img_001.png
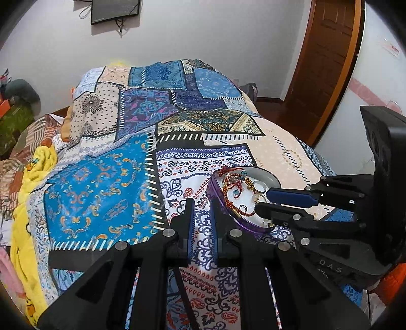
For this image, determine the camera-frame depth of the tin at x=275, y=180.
about 0.209 m
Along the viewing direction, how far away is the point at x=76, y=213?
about 0.158 m
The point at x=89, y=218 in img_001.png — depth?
about 0.161 m
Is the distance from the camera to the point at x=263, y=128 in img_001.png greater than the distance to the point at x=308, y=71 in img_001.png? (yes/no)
no
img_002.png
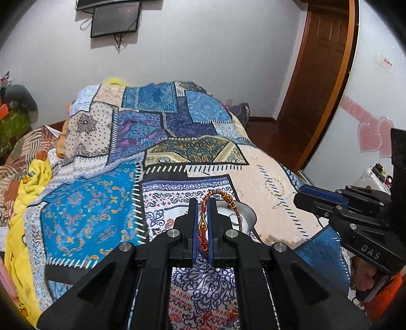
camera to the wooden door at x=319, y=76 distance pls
about 1.220 m
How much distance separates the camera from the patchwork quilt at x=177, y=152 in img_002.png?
about 0.325 m
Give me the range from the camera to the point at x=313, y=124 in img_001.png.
about 1.478 m
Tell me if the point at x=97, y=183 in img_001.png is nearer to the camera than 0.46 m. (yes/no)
yes
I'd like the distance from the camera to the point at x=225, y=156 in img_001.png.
about 0.268 m
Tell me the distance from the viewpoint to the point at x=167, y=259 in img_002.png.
about 0.061 m
